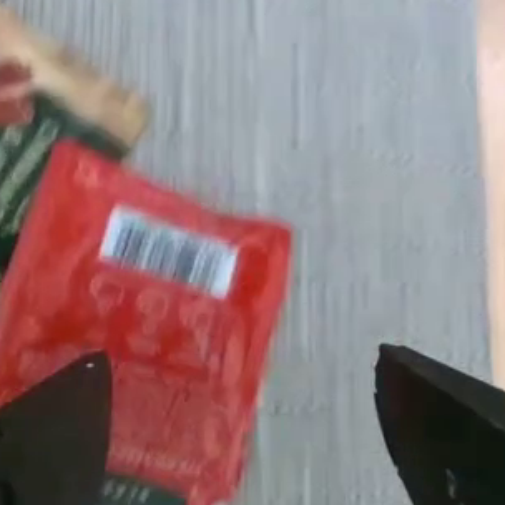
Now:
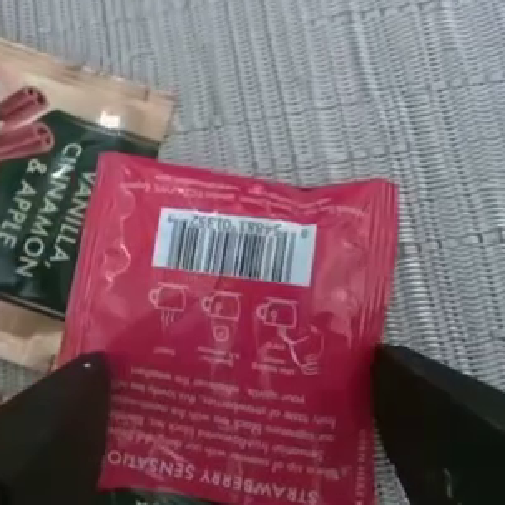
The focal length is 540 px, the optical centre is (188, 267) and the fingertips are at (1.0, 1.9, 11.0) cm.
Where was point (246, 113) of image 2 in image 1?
[202, 136]
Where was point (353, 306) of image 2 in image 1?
[254, 320]
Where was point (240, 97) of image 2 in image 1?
[198, 123]
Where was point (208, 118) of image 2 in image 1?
[175, 133]
